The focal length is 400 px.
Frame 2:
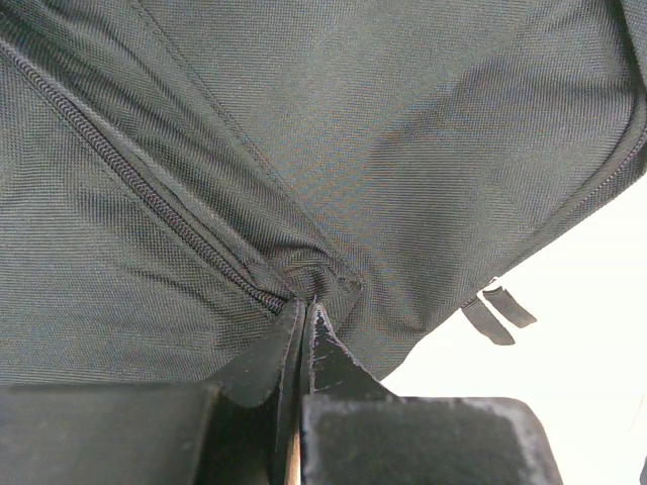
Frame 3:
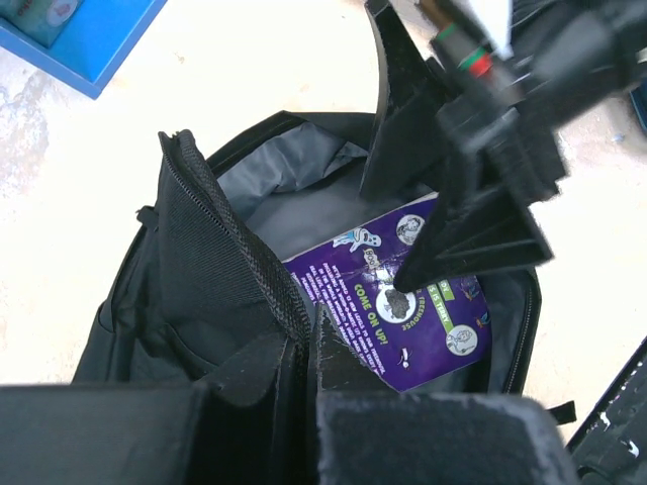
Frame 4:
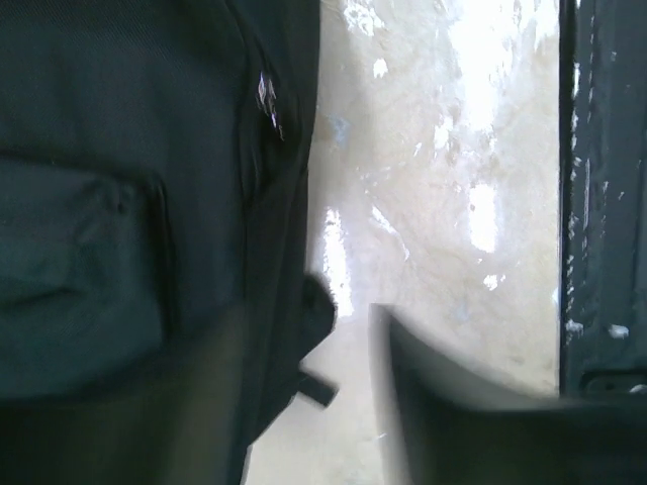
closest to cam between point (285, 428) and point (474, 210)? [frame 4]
point (474, 210)
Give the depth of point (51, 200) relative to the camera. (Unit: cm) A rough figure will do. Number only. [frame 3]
37
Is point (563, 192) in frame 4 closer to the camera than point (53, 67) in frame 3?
yep
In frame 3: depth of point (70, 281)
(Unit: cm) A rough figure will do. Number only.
37
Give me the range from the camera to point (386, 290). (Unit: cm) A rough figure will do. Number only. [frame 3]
29
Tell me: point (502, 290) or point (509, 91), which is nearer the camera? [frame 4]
point (509, 91)
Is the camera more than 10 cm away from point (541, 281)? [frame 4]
yep
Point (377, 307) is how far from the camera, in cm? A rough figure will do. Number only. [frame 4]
31
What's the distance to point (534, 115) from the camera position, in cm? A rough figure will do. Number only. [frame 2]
16
